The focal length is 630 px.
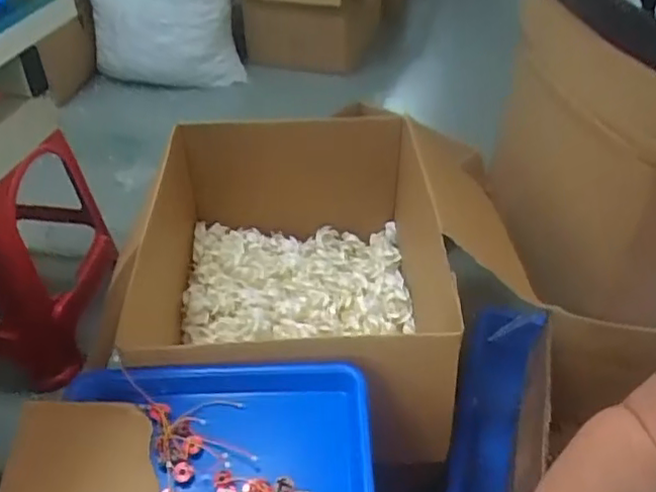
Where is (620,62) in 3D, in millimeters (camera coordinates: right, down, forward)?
(591, -373, 1292)

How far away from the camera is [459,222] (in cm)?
150.6

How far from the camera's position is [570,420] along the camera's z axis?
2.548 ft

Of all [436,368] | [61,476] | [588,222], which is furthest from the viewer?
[588,222]

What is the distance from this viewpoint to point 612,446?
39.0 cm

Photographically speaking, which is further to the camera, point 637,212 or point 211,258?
point 637,212

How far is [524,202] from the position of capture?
4.655 feet

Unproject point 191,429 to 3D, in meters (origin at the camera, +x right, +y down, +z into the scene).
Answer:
(-0.147, 0.197, 0.671)

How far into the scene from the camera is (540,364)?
83.6 cm

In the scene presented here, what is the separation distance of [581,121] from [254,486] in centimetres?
108.4

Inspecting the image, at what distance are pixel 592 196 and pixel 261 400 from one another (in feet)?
3.513

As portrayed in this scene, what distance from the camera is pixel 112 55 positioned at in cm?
206.9

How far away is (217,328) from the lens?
3.499 ft

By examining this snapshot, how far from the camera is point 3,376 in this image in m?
1.133

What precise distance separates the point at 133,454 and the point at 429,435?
0.359m

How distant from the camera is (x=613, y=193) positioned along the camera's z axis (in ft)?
4.863

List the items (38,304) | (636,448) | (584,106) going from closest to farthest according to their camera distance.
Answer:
(636,448) → (38,304) → (584,106)

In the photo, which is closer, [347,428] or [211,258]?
[347,428]

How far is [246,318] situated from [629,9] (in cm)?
85.9

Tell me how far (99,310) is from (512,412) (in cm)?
75.2

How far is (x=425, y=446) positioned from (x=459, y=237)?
2.671 ft

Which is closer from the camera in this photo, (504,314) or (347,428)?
(347,428)

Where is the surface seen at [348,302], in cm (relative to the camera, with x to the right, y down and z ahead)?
(3.7, 10.3, 115.1)
